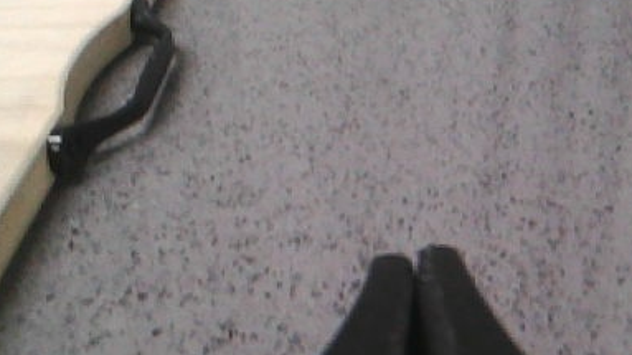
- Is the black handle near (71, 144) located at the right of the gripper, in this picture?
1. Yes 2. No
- 2. No
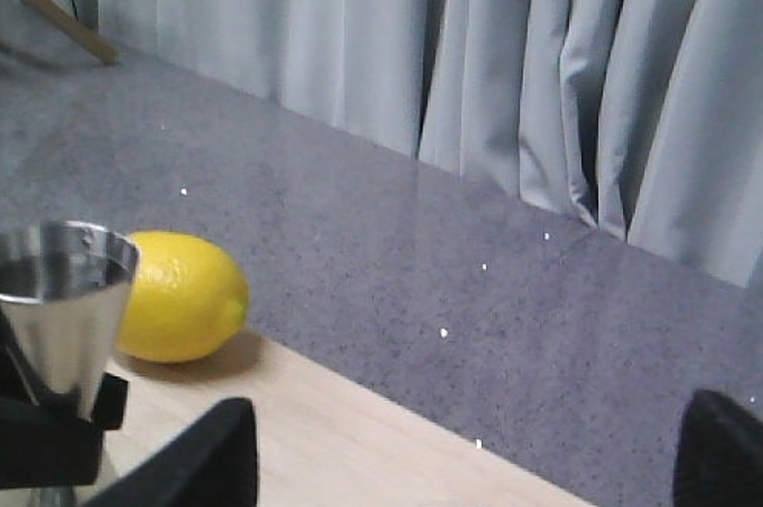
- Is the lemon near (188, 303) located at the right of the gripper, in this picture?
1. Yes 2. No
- 2. No
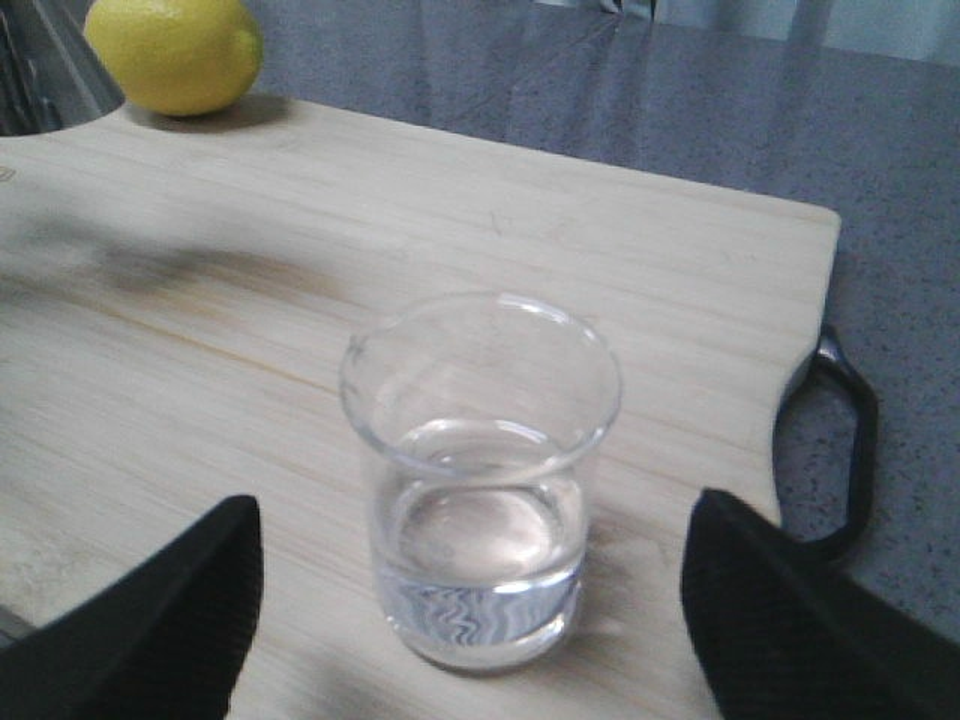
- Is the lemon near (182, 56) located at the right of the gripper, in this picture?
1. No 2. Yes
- 1. No
